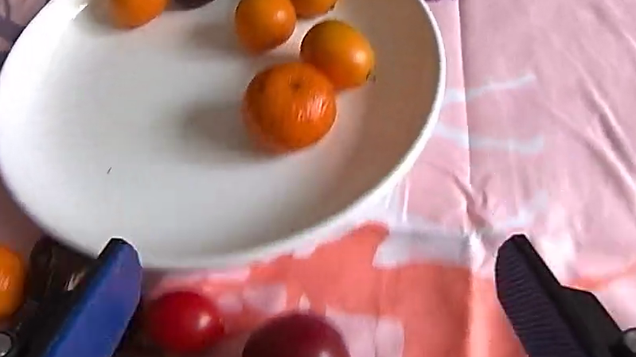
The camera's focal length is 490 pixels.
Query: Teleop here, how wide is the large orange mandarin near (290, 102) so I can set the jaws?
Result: 4.4 cm
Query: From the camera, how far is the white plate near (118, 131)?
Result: 25.5 cm
